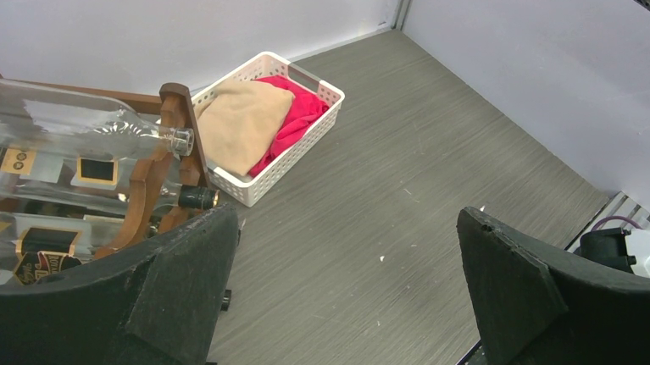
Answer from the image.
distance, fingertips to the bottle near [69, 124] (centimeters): 35.4
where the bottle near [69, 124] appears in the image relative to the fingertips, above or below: above
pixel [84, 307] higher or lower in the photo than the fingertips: lower
